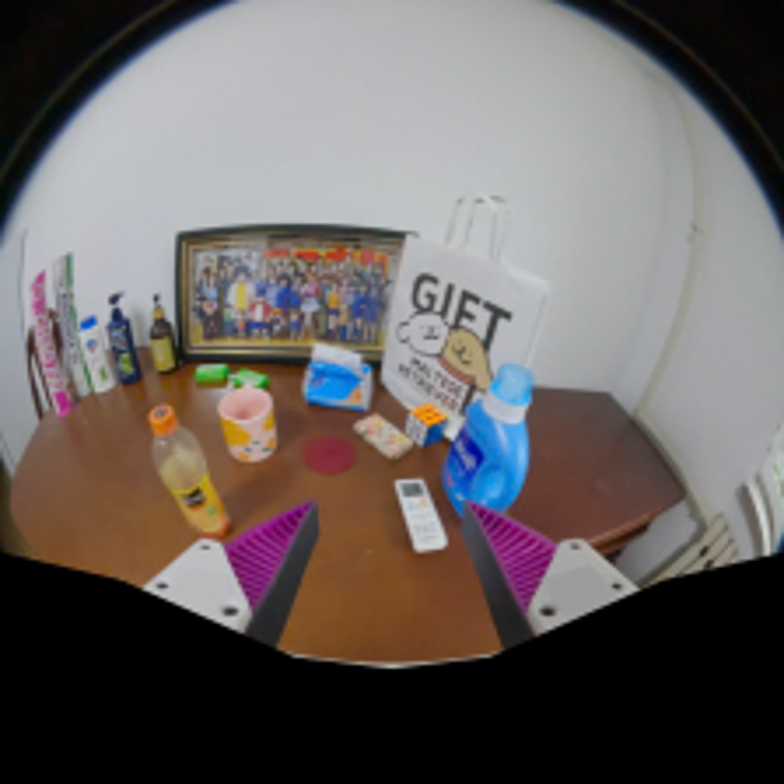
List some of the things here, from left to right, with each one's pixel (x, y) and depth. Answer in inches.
orange drink bottle: [180, 463]; 10.7 in
green box: [208, 372]; 25.3 in
yellow and white cup: [246, 414]; 20.2 in
framed group photo: [271, 292]; 26.6 in
blue tissue pack: [327, 383]; 24.8 in
red round coaster: [330, 456]; 20.8 in
white remote control: [425, 530]; 16.1 in
rubik's cube: [425, 425]; 22.0 in
white gift bag: [456, 316]; 20.6 in
blue detergent bottle: [488, 460]; 15.4 in

